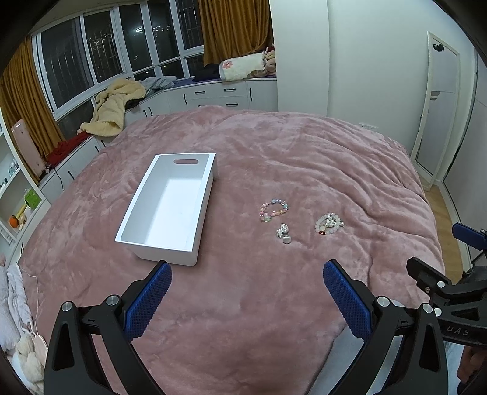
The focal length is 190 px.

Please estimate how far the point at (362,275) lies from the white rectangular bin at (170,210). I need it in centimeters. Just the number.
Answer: 51.0
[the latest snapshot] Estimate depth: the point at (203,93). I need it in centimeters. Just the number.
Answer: 169.3
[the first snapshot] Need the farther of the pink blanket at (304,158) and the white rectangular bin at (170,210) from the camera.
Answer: pink blanket
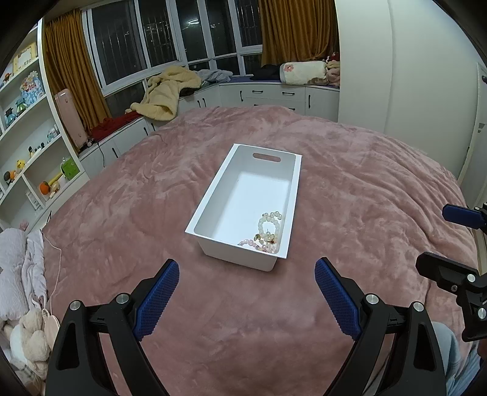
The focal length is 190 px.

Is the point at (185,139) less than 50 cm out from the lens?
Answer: No.
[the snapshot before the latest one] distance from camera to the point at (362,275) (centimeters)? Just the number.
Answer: 31.9
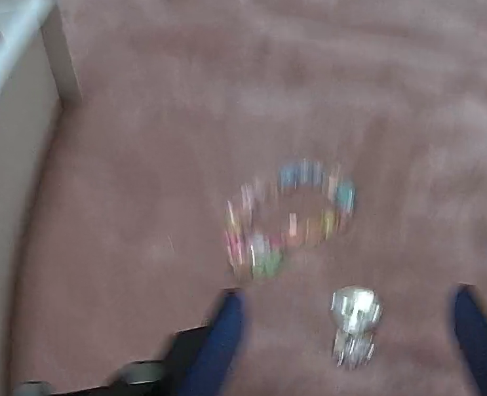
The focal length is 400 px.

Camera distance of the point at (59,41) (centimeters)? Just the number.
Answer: 25.5
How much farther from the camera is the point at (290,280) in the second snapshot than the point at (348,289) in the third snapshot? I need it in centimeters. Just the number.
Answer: 15.7
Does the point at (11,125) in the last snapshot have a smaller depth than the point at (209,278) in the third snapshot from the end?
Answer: Yes.
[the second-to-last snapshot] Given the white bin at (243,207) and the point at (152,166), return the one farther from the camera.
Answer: point at (152,166)
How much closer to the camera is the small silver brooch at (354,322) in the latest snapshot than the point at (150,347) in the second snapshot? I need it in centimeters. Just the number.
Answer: 8.1
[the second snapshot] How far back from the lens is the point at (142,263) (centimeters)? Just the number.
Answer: 38.7
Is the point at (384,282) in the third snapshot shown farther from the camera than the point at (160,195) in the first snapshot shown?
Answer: No.
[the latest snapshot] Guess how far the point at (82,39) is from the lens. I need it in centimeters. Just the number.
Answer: 34.8
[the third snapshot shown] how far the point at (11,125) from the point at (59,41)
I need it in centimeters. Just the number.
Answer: 8.0
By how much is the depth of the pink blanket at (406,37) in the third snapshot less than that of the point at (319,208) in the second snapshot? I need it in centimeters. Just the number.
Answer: 15.0
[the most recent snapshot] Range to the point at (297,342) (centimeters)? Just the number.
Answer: 18.1
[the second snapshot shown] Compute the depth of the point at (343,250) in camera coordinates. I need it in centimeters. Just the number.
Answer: 36.9
